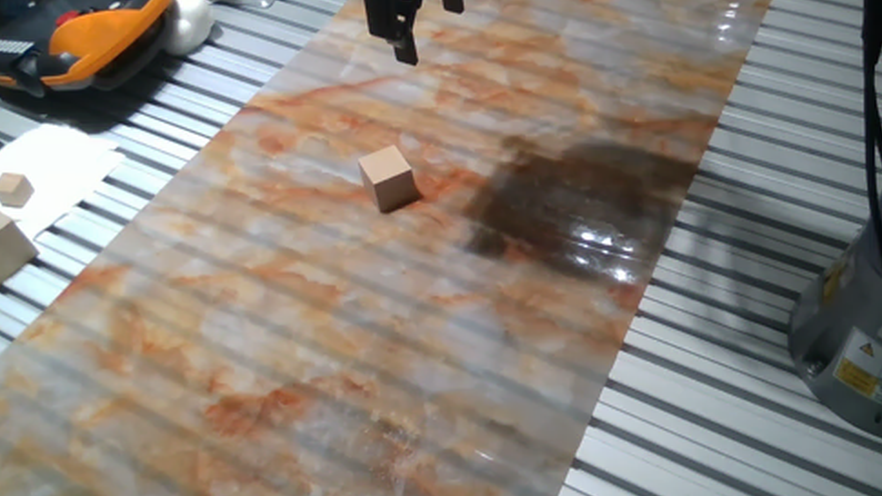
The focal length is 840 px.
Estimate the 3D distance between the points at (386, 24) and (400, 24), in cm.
1.4
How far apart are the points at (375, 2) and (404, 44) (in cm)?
5.7
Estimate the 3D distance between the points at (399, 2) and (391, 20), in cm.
3.1
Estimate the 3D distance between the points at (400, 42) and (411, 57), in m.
0.022
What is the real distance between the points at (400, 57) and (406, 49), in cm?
1.1
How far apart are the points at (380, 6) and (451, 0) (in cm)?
13.1
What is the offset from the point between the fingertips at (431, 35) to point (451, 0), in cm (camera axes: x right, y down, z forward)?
1.8, -3.9, 1.6
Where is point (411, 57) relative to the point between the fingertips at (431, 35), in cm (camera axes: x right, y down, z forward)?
-1.4, 2.9, -3.8
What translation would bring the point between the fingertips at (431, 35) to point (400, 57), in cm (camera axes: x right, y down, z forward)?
-2.4, 2.9, -4.0
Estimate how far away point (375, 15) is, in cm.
75.0
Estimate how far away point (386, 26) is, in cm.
75.5
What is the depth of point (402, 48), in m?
0.782
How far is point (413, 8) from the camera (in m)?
0.760
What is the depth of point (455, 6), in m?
0.854
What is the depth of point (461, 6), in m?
0.850
